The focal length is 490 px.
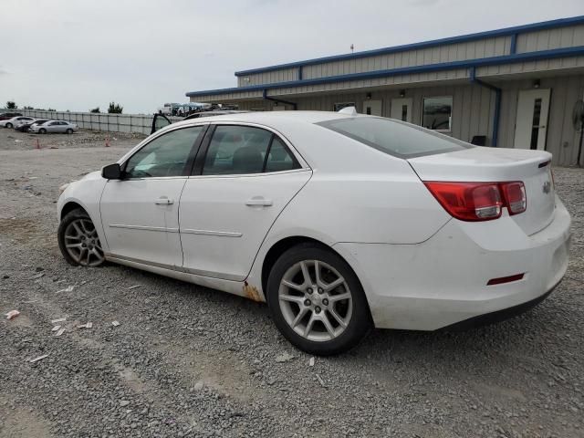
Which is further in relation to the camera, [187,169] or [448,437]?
[187,169]

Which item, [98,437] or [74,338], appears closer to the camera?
[98,437]

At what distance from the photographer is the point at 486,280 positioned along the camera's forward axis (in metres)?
2.55

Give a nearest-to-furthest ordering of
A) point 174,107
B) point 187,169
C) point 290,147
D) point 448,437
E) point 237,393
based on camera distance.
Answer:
point 448,437, point 237,393, point 290,147, point 187,169, point 174,107

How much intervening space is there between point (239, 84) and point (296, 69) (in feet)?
17.6

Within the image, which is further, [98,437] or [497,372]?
[497,372]

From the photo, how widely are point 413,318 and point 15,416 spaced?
2.23 metres

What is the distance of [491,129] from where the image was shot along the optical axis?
15719 millimetres

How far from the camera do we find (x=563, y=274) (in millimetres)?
3014

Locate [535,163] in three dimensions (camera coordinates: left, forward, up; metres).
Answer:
(-1.43, 2.88, 0.32)

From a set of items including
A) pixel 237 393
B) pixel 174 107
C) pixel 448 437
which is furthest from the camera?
pixel 174 107

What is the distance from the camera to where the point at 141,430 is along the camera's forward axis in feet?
8.14

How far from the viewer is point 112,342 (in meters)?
3.43

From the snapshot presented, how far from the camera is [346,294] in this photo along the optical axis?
2.96m

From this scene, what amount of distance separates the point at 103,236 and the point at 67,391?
6.90ft

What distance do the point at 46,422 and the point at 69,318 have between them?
1.39 m

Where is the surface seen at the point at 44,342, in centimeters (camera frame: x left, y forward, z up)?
(174, 346, -87)

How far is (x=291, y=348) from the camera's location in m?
3.32

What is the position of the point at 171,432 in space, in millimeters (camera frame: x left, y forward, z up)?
(606, 2459, -1072)

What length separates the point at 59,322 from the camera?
3.79 meters

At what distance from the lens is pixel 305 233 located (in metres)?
3.00

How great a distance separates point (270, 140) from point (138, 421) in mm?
1953

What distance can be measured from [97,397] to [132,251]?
1.81 meters
